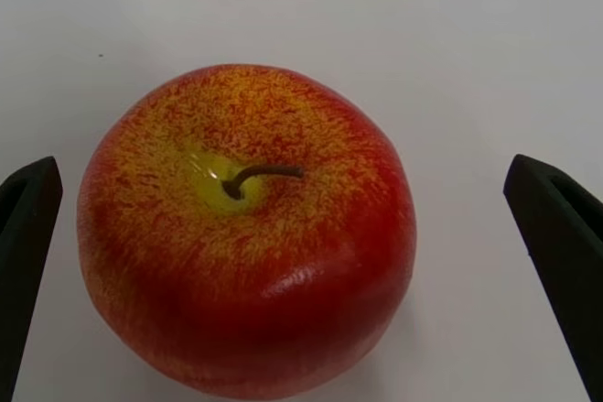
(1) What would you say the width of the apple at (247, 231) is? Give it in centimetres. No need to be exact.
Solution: About 8 cm
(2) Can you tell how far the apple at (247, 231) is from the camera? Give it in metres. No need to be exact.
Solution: About 0.12 m
